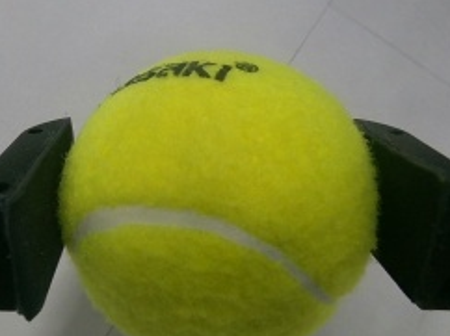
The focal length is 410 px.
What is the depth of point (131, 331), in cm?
8.5
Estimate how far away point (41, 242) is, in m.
0.087
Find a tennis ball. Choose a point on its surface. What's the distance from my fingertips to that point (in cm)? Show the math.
Where the fingertips would meet: at (202, 164), depth ≈ 10.8 cm
Tennis ball: at (218, 186), depth ≈ 7.1 cm
Ahead = object depth - fingertip depth = 7.1 - 10.8 = -3.7 cm
Right of the fingertips ≈ 0.1 cm
Down from the fingertips ≈ 0.5 cm
Distance = sqrt(ahead^2 + right^2 + down^2) = sqrt((-3.7)^2 + 0.1^2 + 0.5^2) = 3.7 cm
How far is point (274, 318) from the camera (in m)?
0.077
